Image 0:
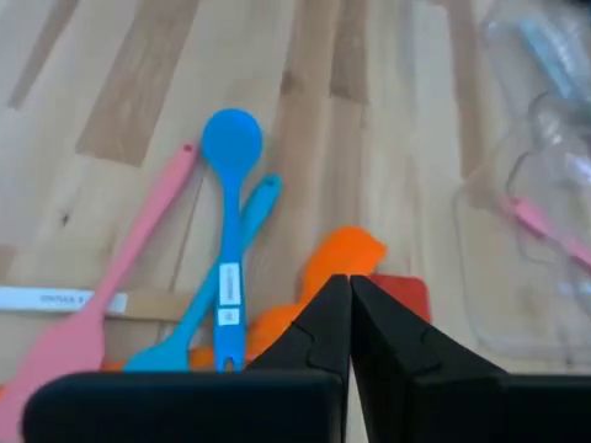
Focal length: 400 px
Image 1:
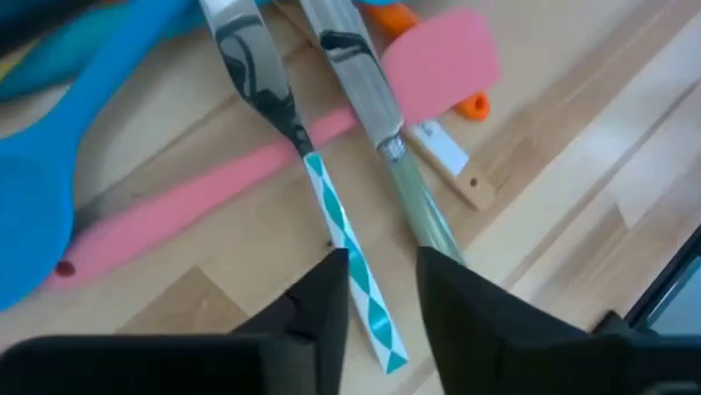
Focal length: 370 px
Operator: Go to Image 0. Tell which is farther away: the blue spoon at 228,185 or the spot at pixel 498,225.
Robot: The spot at pixel 498,225.
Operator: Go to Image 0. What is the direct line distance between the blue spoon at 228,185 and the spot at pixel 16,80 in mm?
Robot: About 176 mm.
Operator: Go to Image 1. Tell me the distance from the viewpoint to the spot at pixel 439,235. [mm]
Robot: About 180 mm.
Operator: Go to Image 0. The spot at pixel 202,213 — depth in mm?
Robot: About 286 mm.
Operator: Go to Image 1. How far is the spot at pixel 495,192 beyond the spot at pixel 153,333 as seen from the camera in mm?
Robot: About 52 mm.
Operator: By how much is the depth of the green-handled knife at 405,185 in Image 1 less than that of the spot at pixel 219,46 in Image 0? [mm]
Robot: 192 mm.
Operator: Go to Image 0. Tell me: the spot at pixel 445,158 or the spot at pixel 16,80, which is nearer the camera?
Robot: The spot at pixel 16,80.
